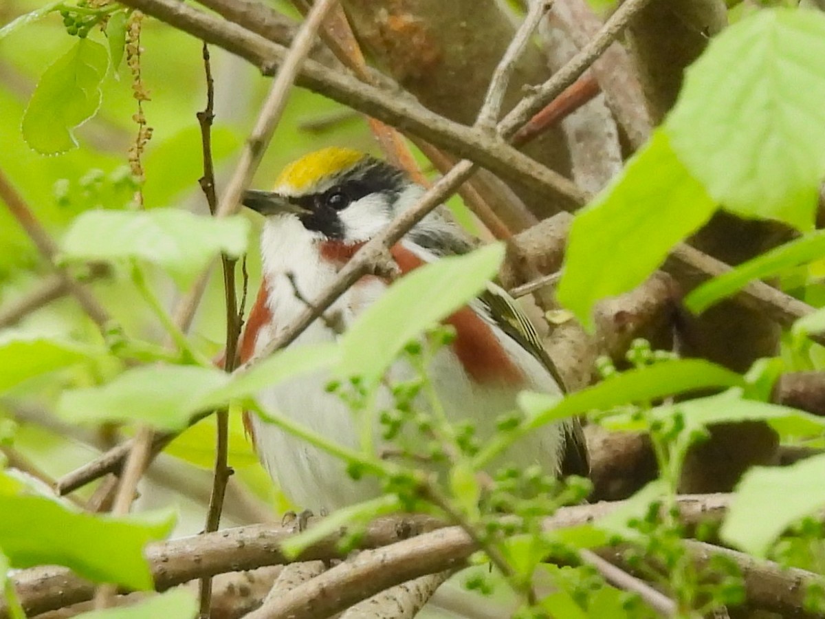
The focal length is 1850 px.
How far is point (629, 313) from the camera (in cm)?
32.8
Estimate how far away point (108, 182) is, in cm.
18.3
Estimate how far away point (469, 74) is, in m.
0.354
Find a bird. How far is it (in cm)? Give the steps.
Pixel: (458, 370)
Edges: (273, 189), (553, 474)
Apparent size = √((553 - 273)² + (474 - 189)²) = 400 px
True size ≈ 6.6 cm
Distance from the camera = focal length · true size / apparent size = 1850 · 6.6 / 400 = 30.5 cm
